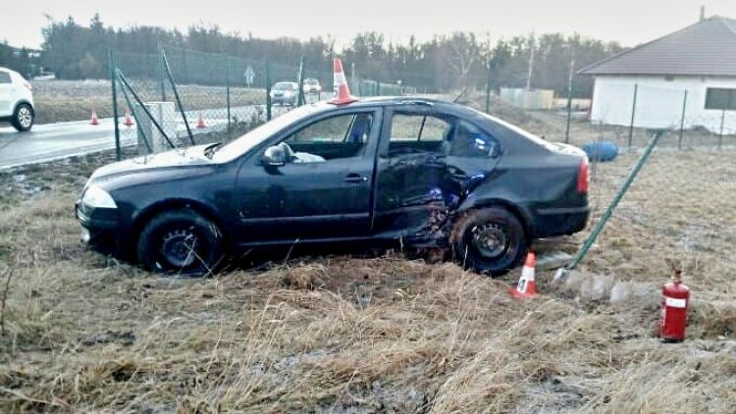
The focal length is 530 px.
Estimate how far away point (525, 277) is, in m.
4.266
